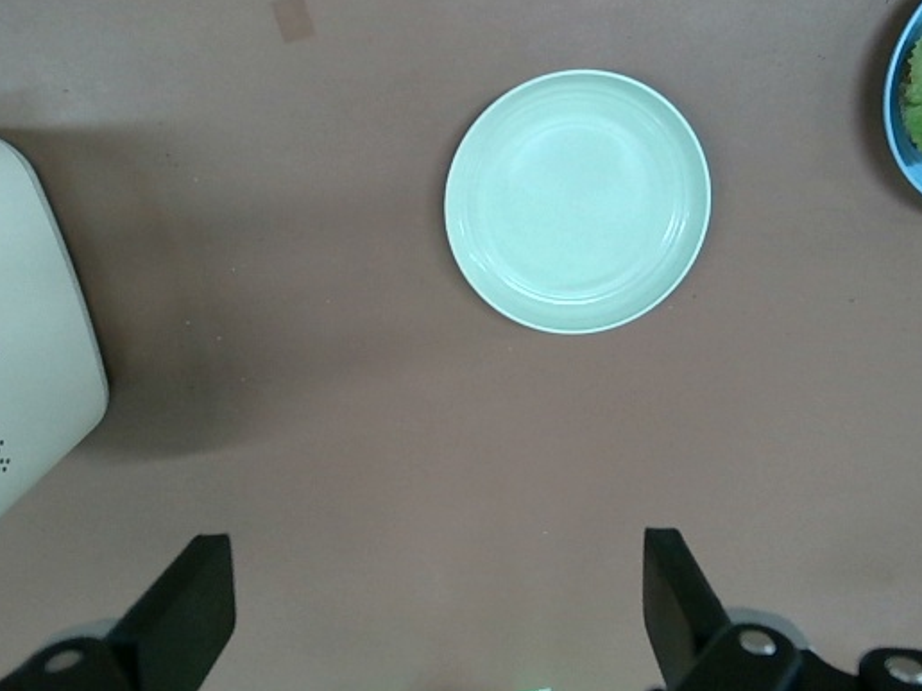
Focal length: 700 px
If the toaster were dragged vertically to the bottom of the photo, would the bottom-left quarter contain it?
=> yes
The toaster should sit in the middle of the final image. Trimming is not allowed, only adding canvas: which side, left or right?
=> left
